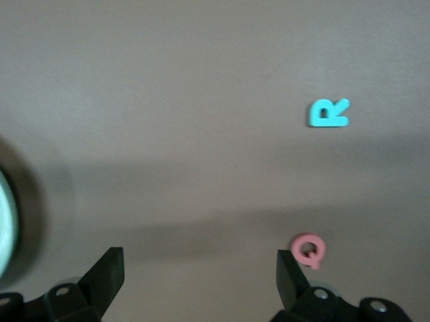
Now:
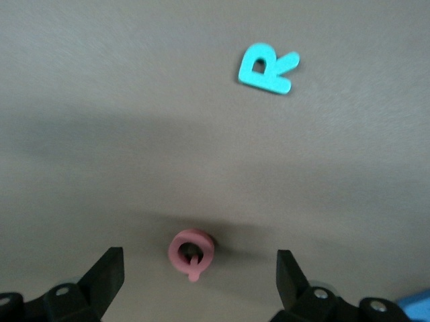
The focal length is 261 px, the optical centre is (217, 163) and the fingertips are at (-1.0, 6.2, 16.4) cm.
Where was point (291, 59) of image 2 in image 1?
[344, 103]
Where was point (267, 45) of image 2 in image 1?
[325, 99]
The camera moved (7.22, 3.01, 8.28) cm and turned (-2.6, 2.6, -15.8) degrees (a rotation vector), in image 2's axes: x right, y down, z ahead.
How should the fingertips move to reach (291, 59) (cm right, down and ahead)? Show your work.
Match in image 1: (344, 103)
Lens distortion: small
With the camera's turn undone = (344, 103) rotated by (2.6, -2.6, 15.8) degrees = (344, 127)
Parallax in y = 127 - 59 = 68 px
Pixels from centre = 127 - 163 = -36 px
Depth = (focal length * move down - pixels from centre * move ahead) / parallax = (261 * 3.01 - (-36) * 8.28) / 68 = (785.61 - (-298.08)) / 68 = 1083.69 / 68 = 15.9 cm
Right of the camera = (x - centre x) * depth / focal length = (291 - 217) * 15.9 / 261 = 4.5 cm
Down from the camera = (y - centre y) * depth / focal length = (59 - 163) * 15.9 / 261 = -6.3 cm
From the fingertips = (right, down, depth) - fingertips = (4.5, -6.3, 15.9) - (-1.0, 6.2, 16.4) = (5.5, -12.5, -0.5) cm
Between the fingers? no
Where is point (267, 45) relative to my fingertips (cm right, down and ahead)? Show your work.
Match in image 1: (325, 99)
Lens distortion: small
With the camera's turn undone = (325, 99) rotated by (2.6, -2.6, 15.8) degrees = (327, 118)
Parallax in y = 118 - 45 = 73 px
Pixels from centre = 118 - 163 = -45 px
Depth = (focal length * move down - pixels from centre * move ahead) / parallax = (261 * 3.01 - (-45) * 8.28) / 73 = (785.61 - (-372.6)) / 73 = 1158.21 / 73 = 15.9 cm
Right of the camera = (x - centre x) * depth / focal length = (267 - 217) * 15.9 / 261 = 3.0 cm
Down from the camera = (y - centre y) * depth / focal length = (45 - 163) * 15.9 / 261 = -7.2 cm
From the fingertips = (right, down, depth) - fingertips = (3.0, -7.2, 15.9) - (-1.0, 6.2, 16.4) = (4.0, -13.4, -0.5) cm
Between the fingers? no
